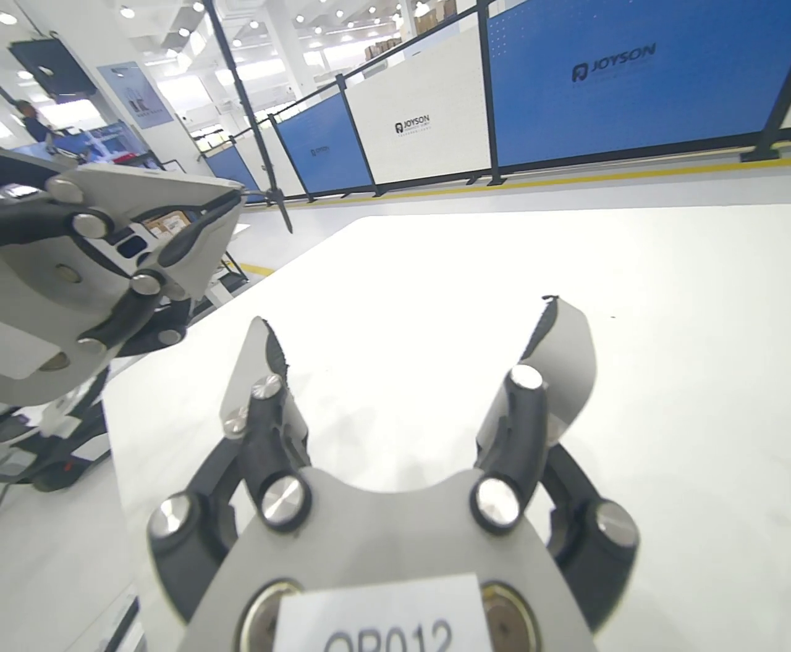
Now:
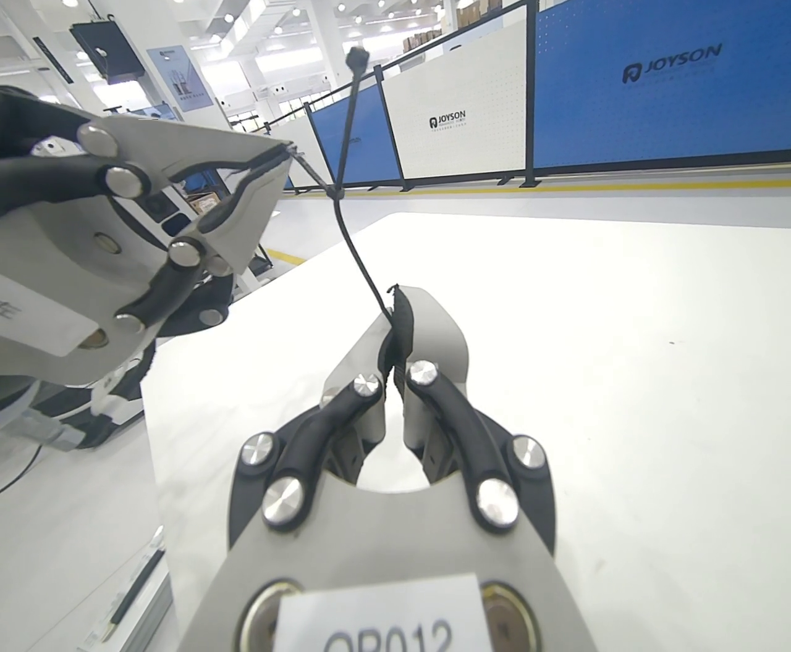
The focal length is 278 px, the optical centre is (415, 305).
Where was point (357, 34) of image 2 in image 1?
[318, 45]
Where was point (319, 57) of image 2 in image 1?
[281, 68]
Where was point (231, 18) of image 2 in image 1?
[186, 32]
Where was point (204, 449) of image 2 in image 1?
[173, 464]
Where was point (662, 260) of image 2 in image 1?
[602, 242]
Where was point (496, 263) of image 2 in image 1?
[457, 257]
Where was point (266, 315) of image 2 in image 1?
[235, 327]
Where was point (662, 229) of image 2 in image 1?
[602, 214]
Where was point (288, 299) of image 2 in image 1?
[257, 308]
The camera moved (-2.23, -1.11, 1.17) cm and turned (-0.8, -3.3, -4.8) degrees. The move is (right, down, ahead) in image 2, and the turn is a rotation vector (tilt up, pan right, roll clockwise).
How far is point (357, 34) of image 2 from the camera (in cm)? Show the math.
In image 1: (318, 45)
Lens distortion: small
Corrected for the turn = (318, 45) rotated by (0.8, 3.3, 4.8) degrees = (356, 35)
Disparity in x = 356 − 357 = -1 px, too small to triangulate
Estimated depth ≈ 430.9 cm
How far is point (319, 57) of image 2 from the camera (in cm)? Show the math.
In image 1: (281, 68)
Lens distortion: small
Corrected for the turn = (281, 68) rotated by (0.8, 3.3, 4.8) degrees = (319, 57)
Disparity in x = 319 − 319 = 0 px, too small to triangulate
Estimated depth ≈ 438.6 cm
